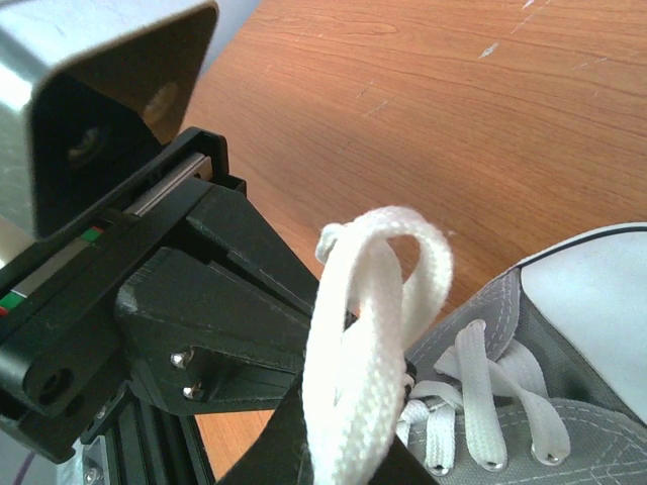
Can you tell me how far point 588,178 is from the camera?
0.186 meters

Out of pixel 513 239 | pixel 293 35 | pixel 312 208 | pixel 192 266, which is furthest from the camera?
pixel 293 35

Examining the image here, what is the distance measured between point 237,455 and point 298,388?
8.01 inches

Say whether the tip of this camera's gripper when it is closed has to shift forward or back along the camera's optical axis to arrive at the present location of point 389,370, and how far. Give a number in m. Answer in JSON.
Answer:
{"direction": "back", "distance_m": 0.028}

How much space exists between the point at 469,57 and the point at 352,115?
9.5cm

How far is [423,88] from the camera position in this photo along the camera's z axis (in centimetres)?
28.2

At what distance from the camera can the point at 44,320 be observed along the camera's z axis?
81 mm

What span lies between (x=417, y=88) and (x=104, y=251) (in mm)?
252

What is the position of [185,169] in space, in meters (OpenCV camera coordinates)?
(-0.046, -0.024, 0.131)

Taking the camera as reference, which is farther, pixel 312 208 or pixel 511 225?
pixel 312 208

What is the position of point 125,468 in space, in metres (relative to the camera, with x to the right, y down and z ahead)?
(-0.040, 0.046, 0.079)

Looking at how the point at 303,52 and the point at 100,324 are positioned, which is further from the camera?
the point at 303,52

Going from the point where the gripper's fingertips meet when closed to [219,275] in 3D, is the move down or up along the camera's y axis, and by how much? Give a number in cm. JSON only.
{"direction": "up", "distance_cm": 2.5}

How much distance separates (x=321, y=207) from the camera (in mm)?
293

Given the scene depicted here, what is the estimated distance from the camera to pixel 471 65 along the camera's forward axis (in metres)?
0.263

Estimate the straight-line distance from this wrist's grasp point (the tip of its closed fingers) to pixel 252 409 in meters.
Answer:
0.042

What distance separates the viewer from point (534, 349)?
0.132m

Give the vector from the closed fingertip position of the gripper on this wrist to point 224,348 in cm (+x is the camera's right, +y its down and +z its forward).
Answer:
(-2.5, -0.8, 0.1)

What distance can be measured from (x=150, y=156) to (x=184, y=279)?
0.039 metres

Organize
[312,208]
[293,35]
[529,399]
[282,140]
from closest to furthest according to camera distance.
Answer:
[529,399]
[312,208]
[282,140]
[293,35]

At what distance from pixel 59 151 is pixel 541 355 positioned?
144 mm

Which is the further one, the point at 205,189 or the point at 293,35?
the point at 293,35

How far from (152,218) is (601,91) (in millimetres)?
222

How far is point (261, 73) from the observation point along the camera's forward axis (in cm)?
45.7

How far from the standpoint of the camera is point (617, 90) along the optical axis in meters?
0.196

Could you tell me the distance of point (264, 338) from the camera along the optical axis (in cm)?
9.7

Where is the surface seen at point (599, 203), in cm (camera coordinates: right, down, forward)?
(12.6, -1.7, 17.9)
